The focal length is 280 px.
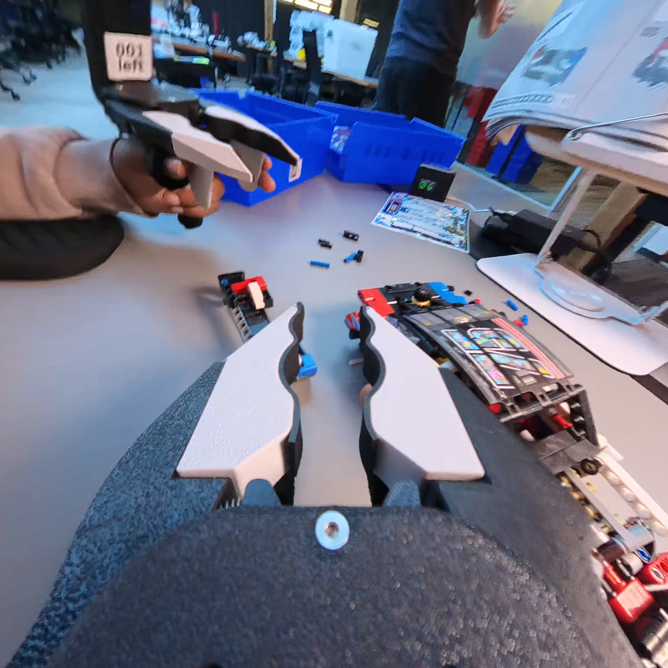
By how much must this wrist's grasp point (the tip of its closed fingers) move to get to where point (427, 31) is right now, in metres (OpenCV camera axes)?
(0.371, -1.180, 0.955)

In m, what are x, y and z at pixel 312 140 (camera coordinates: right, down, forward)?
(-0.038, -0.347, 0.501)

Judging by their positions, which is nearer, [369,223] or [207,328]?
[207,328]

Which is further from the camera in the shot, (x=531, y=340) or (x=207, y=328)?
(x=207, y=328)

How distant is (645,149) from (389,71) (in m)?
1.40

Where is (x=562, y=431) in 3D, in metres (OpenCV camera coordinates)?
(0.130, 0.055, 0.160)

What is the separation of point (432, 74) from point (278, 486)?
161.6 cm

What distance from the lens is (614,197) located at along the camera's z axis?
1.85m

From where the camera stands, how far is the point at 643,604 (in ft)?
0.41

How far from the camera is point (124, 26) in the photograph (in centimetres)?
21.7

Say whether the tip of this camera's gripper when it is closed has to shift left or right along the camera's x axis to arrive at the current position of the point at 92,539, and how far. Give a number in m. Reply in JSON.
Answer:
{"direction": "left", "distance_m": 0.044}

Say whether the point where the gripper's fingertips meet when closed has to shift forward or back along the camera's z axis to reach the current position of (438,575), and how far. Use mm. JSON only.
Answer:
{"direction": "back", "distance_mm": 108}

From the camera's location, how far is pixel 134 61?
0.779 ft

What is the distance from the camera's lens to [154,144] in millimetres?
221

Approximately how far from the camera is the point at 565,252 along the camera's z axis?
433mm

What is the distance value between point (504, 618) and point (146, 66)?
1.291 feet

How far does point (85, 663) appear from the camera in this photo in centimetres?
3.6

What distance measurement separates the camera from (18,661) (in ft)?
0.14

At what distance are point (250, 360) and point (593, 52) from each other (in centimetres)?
44.7

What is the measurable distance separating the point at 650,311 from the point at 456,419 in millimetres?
436

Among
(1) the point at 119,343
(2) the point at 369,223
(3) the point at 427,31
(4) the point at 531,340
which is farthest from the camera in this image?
(3) the point at 427,31

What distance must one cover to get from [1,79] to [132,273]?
5.58 meters

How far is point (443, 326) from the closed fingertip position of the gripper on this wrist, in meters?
0.08

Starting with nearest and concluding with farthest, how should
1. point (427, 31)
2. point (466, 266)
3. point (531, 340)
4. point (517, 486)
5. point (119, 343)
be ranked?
point (517, 486) < point (531, 340) < point (119, 343) < point (466, 266) < point (427, 31)

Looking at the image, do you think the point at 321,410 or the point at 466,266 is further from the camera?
the point at 466,266

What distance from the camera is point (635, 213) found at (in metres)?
1.23

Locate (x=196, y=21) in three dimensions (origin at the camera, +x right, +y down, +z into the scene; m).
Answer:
(-1.520, -3.466, 3.104)
